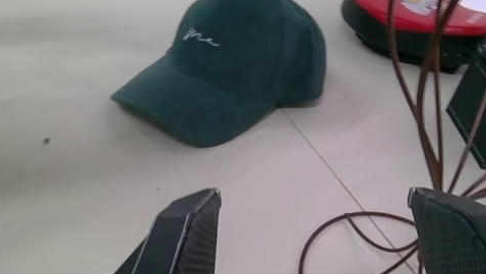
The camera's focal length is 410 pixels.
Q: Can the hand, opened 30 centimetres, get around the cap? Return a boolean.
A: True
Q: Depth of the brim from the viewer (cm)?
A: Approximately 43.9 centimetres.
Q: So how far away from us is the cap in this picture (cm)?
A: Approximately 45.6 centimetres.
